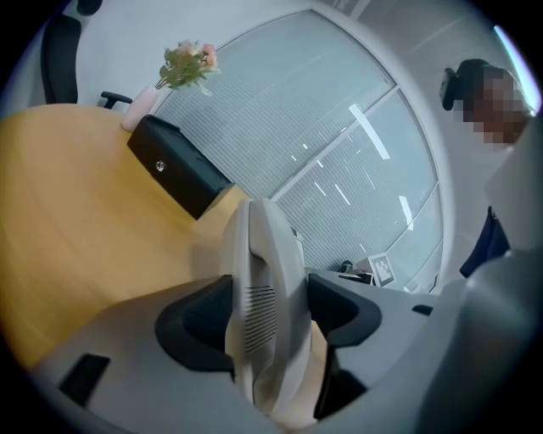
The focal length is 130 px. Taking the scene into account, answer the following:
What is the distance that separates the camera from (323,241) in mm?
920

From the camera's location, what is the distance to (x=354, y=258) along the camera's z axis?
38.55 inches

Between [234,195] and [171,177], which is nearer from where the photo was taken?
[171,177]

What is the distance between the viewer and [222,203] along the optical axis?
0.385 m

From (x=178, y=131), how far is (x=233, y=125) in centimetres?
53.1

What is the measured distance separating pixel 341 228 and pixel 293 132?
759 millimetres

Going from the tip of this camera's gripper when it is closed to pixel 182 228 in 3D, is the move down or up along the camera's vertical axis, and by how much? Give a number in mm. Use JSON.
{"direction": "up", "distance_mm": 32}

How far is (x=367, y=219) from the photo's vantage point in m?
0.891

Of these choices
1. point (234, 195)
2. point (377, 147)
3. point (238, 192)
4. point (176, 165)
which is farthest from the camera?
point (377, 147)

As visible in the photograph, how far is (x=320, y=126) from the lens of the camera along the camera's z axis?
70.8cm

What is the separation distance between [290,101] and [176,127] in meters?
0.740

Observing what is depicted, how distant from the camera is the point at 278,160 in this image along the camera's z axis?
0.765 meters

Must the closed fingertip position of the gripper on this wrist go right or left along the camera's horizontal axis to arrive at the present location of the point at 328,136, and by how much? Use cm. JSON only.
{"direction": "right", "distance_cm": 37.2}

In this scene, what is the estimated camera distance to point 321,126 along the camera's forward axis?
707 millimetres

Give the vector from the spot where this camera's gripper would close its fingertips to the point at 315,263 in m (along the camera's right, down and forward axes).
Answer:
(0.346, 0.332, 0.857)

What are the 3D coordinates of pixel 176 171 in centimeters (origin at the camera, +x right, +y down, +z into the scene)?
(-17.1, -7.9, 19.4)

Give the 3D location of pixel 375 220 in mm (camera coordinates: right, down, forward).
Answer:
(870, 44, 898)

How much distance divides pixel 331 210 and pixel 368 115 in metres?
0.795

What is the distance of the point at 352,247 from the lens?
0.951 m

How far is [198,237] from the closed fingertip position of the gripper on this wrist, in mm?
162

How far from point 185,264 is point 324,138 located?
0.939m

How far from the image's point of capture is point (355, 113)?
26.45 inches

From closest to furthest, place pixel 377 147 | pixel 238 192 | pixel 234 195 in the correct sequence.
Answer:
pixel 234 195, pixel 238 192, pixel 377 147

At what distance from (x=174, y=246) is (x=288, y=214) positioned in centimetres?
74.9

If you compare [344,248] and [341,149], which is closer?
[341,149]

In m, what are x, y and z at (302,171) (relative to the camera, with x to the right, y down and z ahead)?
(0.199, -0.280, 0.778)

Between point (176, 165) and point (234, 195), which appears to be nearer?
point (176, 165)
